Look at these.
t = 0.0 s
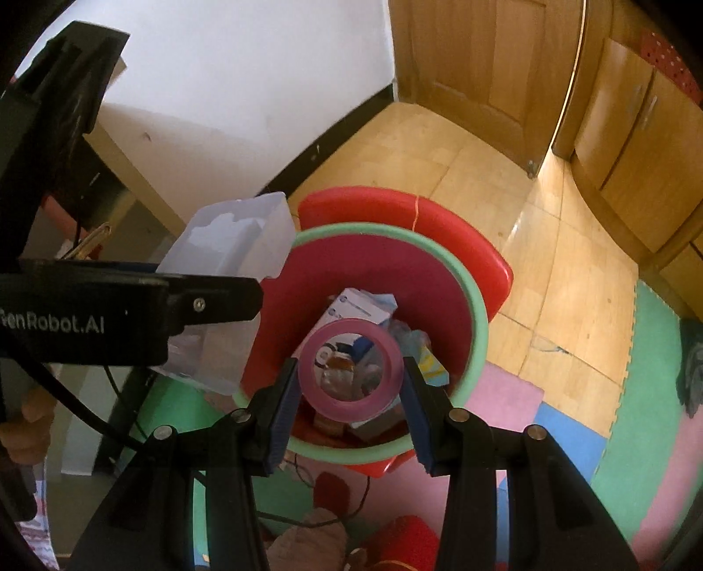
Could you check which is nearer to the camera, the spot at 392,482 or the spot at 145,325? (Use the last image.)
spot at 145,325
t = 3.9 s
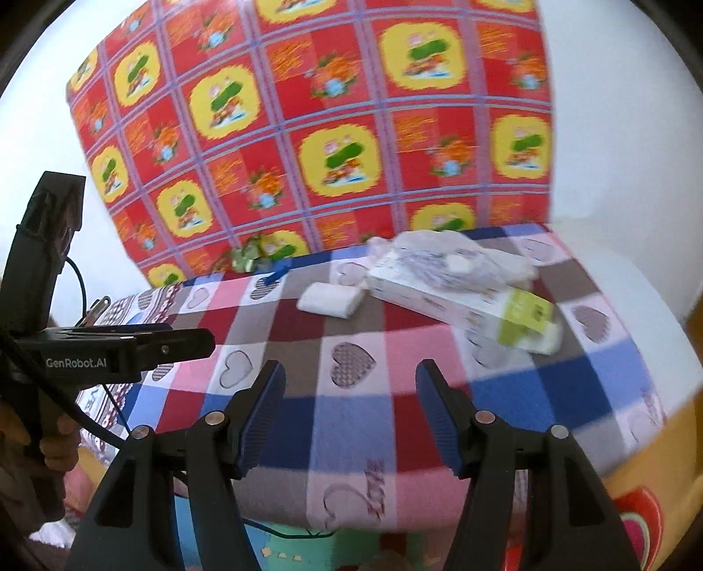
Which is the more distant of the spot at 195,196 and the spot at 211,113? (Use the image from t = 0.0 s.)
spot at 195,196
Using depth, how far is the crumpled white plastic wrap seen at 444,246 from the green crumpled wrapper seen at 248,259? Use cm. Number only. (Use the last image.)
33.1
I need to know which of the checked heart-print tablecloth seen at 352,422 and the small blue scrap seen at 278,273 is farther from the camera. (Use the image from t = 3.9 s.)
small blue scrap
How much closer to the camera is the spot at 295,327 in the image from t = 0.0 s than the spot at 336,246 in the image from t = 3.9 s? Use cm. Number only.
9.0
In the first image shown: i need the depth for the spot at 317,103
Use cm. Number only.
86.5
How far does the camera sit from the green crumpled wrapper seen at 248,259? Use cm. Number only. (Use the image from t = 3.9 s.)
45.7
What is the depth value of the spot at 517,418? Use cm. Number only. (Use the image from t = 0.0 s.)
56.2
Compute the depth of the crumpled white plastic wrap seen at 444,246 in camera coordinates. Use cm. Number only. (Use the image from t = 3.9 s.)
30.0
